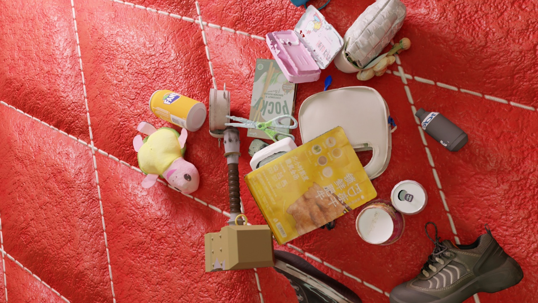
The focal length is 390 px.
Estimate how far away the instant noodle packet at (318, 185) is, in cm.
79.2
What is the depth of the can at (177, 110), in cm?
101.2
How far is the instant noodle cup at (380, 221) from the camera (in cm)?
77.2
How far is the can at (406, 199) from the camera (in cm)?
74.5
